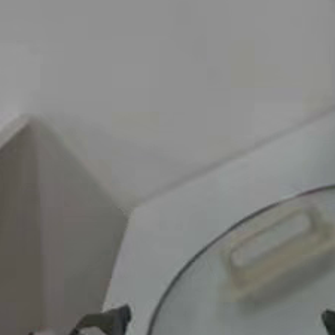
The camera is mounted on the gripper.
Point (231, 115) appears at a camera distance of 70.9 centimetres.
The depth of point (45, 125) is 74.5 centimetres.
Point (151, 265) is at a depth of 57.2 centimetres.
